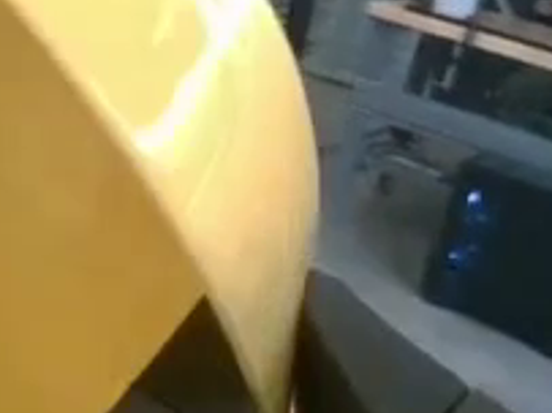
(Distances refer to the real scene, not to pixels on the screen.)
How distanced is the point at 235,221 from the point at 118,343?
0.068 metres

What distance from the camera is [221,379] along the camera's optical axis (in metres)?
0.075

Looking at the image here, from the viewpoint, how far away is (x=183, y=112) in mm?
76

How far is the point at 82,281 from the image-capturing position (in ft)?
0.465

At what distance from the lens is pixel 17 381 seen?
147 mm

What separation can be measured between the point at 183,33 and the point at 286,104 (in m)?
0.018

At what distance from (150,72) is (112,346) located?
76 mm

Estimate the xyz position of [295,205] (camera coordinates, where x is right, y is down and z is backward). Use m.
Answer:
(0.002, 0.000, -0.094)

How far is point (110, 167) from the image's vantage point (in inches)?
5.33

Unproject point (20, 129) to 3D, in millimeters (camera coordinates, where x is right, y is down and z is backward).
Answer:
(-41, -12, -138)

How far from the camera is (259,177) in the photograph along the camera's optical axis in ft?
0.280

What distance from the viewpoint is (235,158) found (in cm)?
8.2

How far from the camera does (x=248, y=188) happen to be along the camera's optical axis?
8.3cm

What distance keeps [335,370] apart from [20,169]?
8.0 centimetres

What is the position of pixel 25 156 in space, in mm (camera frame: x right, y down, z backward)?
(-41, -8, -140)

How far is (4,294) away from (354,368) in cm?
8.6

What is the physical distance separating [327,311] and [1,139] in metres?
0.072

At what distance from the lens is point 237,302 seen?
7.8cm
